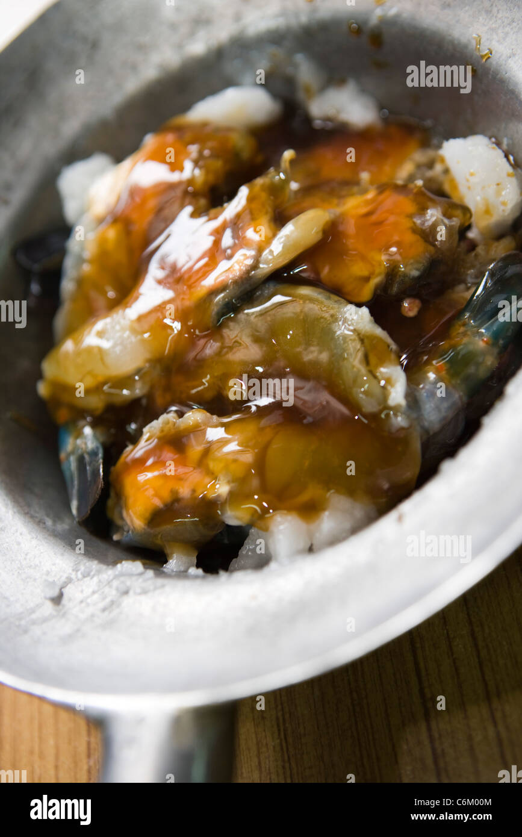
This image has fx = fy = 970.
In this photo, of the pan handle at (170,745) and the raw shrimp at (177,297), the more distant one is the raw shrimp.
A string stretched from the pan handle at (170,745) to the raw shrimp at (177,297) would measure 10.4 cm.
